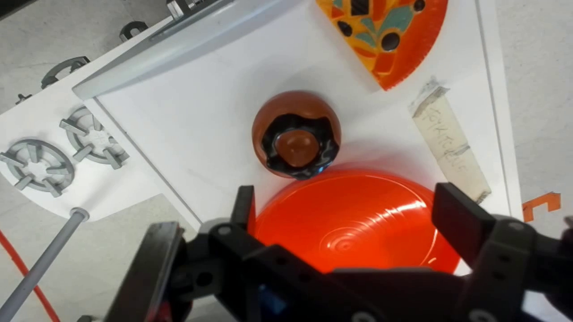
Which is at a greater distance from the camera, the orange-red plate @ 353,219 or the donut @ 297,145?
the orange-red plate
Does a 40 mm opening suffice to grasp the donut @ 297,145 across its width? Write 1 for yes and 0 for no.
0
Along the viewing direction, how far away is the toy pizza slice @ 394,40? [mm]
about 185 mm
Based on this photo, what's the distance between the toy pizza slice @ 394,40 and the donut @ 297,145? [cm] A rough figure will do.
about 8 cm
